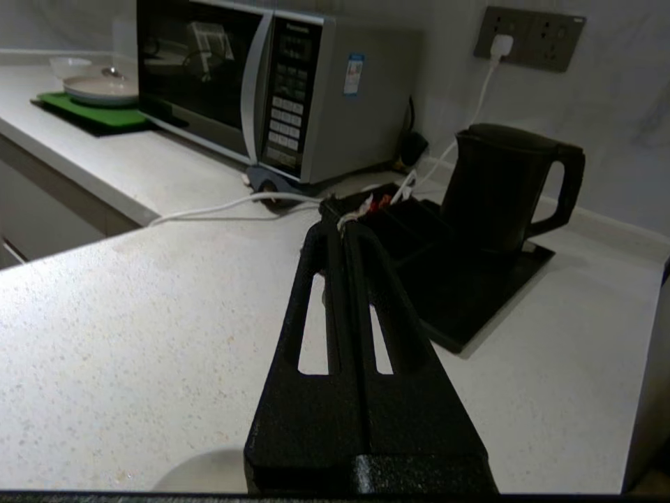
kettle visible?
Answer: yes
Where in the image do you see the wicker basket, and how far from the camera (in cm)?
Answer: This image doesn't seem to have a wicker basket in it.
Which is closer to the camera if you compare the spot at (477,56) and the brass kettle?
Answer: I can't tell, because I don't see any brass kettle.
